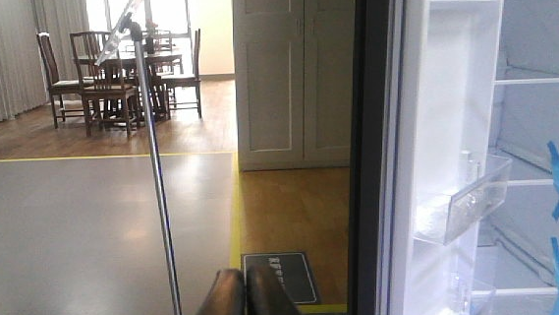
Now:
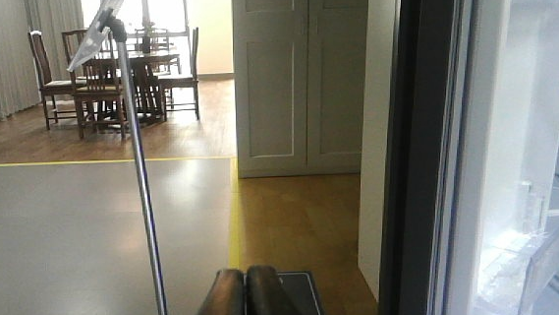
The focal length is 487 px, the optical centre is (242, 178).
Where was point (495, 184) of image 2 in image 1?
[434, 150]
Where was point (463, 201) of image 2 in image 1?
[401, 158]
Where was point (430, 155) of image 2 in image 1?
[377, 124]
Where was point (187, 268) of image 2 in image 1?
[191, 250]
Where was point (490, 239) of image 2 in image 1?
[432, 194]
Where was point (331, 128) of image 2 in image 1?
[326, 123]
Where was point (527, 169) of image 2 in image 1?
[465, 142]
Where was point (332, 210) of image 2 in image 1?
[326, 199]
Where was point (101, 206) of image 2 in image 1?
[110, 196]
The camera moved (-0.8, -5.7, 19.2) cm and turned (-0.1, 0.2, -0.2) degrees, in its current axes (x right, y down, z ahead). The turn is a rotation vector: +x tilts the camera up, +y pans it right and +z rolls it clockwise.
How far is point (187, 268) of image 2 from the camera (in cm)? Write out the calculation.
Same point in image 1: (191, 250)
Lens distortion: small
Corrected for the turn = (191, 250) rotated by (0.1, -0.2, 0.2) degrees = (189, 249)
Shift in y = 249 − 268 = -19 px
Pixels from centre = 249 − 178 = 71 px
Depth = (focal length × move down − pixels from centre × move ahead) ÷ shift = (487 × (-5.7) − 71 × 19.2) ÷ (-19) = (-2775.9 − 1363.2) ÷ (-19) = -4139.1 ÷ (-19) = 217.8 cm
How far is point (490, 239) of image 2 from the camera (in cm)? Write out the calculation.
Same point in image 1: (432, 194)
Lens distortion: small
Corrected for the turn = (432, 194) rotated by (0.1, -0.2, 0.2) degrees = (430, 194)
Shift in x = 430 − 490 = -60 px
Pixels from centre = 430 − 242 = 188 px
Depth = (focal length × move right − pixels from centre × move ahead) ÷ shift = (487 × (-0.8) − 188 × 19.2) ÷ (-60) = (-389.6 − 3609.6) ÷ (-60) = -3999.2 ÷ (-60) = 66.7 cm
